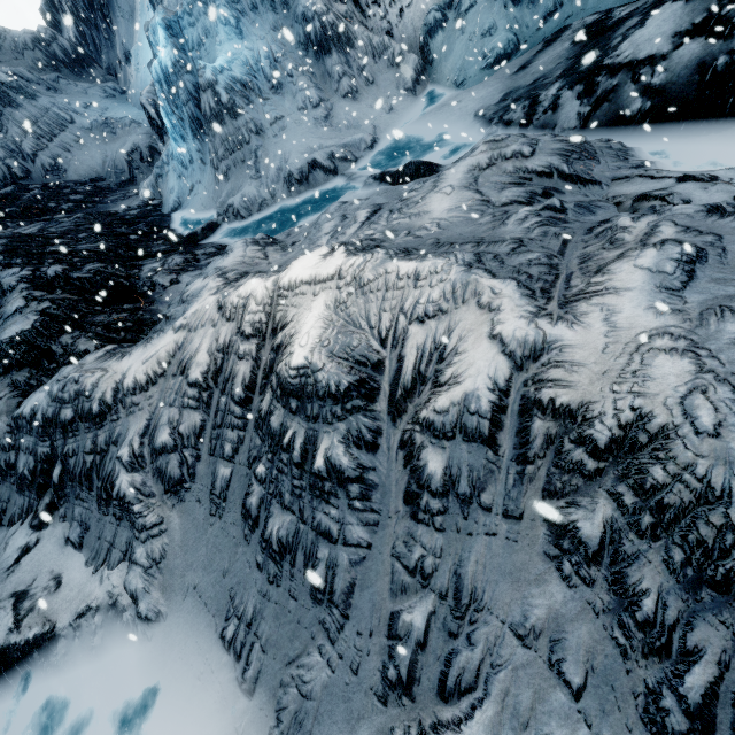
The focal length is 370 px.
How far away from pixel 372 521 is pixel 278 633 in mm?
1395

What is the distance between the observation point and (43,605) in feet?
15.2

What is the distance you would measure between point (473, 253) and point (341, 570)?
306 centimetres

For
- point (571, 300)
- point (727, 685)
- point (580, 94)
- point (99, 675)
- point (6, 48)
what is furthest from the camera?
point (6, 48)

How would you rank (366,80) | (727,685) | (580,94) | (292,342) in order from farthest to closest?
(366,80) > (580,94) > (292,342) > (727,685)

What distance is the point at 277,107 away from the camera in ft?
34.5

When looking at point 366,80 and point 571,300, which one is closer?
point 571,300

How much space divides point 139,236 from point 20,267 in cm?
405

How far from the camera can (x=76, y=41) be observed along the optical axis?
2677cm

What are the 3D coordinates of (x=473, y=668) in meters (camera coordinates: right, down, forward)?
(0.66, 1.88, 2.30)

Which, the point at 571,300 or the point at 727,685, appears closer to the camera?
the point at 727,685

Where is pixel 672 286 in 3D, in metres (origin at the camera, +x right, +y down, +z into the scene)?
(2.06, -0.55, 2.49)

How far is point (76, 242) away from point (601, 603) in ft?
41.5

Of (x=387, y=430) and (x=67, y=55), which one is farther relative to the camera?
(x=67, y=55)

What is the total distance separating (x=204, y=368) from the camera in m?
4.62

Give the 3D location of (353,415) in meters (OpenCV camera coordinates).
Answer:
(-0.13, 0.42, 3.24)

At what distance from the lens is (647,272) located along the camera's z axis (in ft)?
8.46

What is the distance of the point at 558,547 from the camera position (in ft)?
7.30

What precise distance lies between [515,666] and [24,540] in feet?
22.2

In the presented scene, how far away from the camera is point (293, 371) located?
342 cm

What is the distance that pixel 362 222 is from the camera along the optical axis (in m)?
6.26

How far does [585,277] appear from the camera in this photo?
9.78ft

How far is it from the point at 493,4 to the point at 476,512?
12898mm
